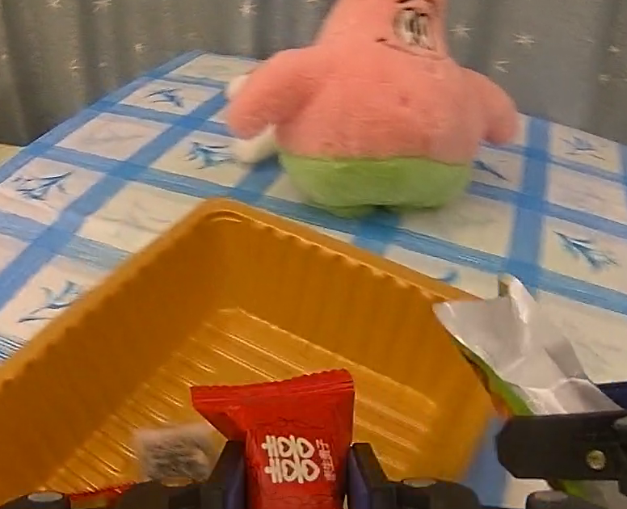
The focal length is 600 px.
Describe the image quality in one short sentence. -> The photo is evenly lit but somewhat soft and grainy.
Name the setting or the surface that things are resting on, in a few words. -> A table with a blue and white patterned tablecloth
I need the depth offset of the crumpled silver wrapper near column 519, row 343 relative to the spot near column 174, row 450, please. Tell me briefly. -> -9.9 cm, approximately.
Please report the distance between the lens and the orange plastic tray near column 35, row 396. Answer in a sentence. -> The camera is 27.5 cm from the orange plastic tray near column 35, row 396.
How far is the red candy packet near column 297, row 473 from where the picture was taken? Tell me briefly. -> 13.5 cm from the camera.
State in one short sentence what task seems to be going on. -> The gripper seems to be picking up a red packet from a tray or placing it there.
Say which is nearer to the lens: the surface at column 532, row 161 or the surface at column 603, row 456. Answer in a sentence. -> The surface at column 603, row 456 is closest.
